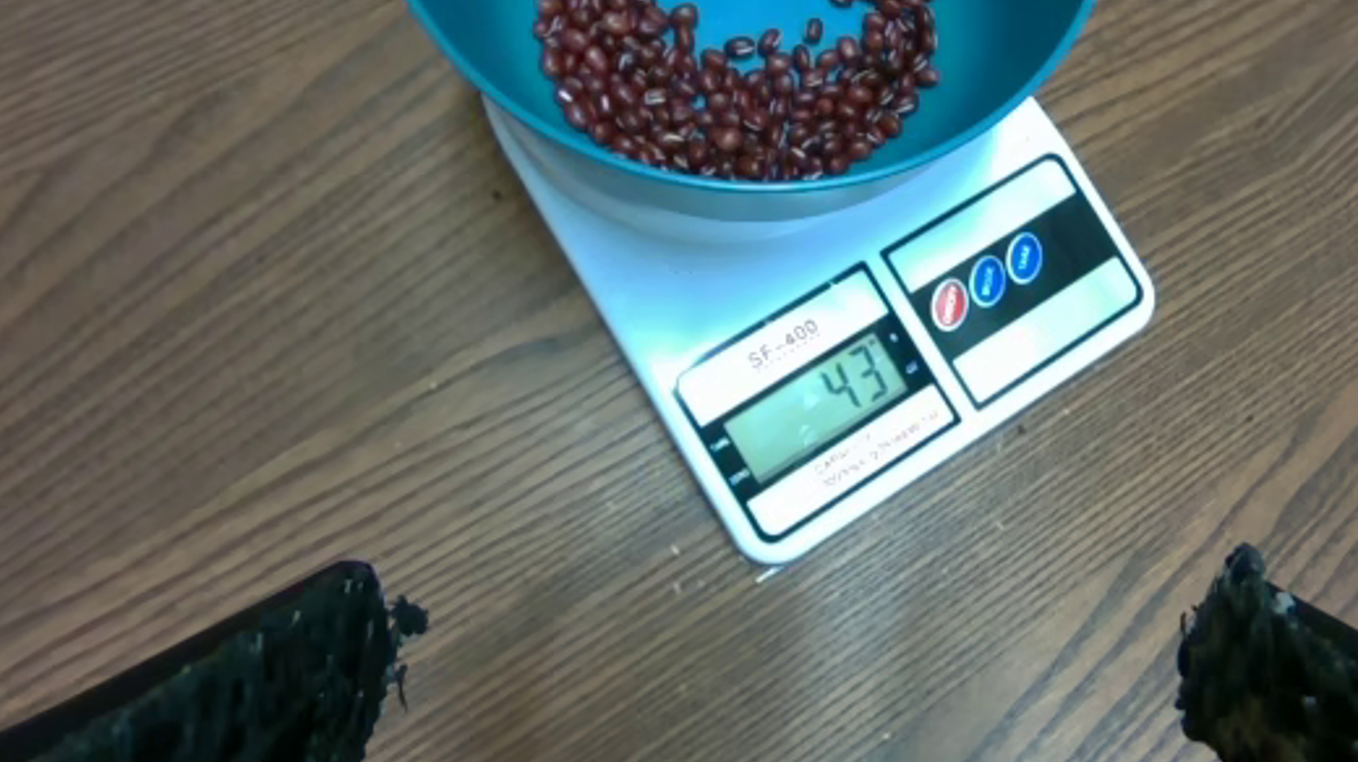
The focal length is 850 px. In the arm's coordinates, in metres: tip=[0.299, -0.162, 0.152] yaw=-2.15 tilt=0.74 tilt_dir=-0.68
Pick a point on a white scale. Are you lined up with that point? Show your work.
White scale: at (836, 345)
Spot straight below the gripper: (754, 580)
Gap right in the image ≈ 0.022 m
Gap up in the image ≈ 0.066 m
Image right, in the arm's axes = (cos(yaw), sin(yaw)) = (cos(-2.15), sin(-2.15)) = (-0.547, -0.837)
Image up, in the arm's axes = (-sin(yaw), cos(yaw)) = (0.837, -0.547)
Move = gap right × image right + gap up × image up = 0.022 × (-0.547, -0.837) + 0.066 × (0.837, -0.547) = (0.043, -0.055) m
Goal = tip + move = (0.299, -0.162) + (0.043, -0.055) = (0.342, -0.217) m
Length of the move = √(0.043² + (-0.055)²) = 0.070 m
Lined up (within 0.02 m)? 0.070 ≥ 0.02, so no
